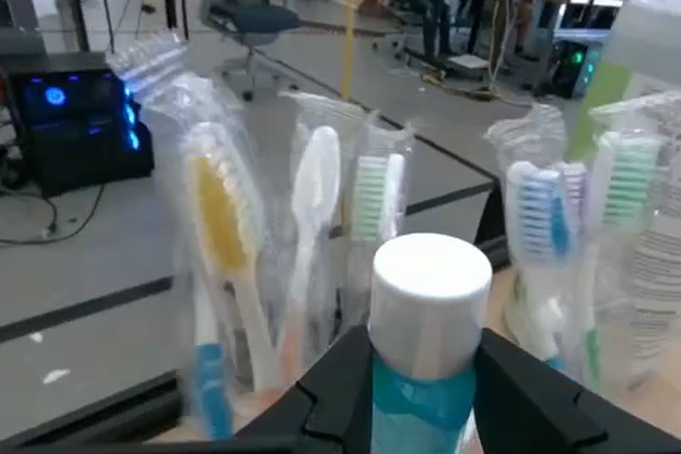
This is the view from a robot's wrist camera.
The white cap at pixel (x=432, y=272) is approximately 22 mm in width.
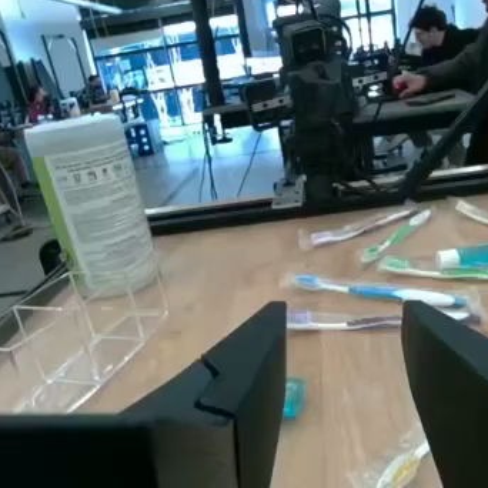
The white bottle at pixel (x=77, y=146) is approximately 102 mm in width.
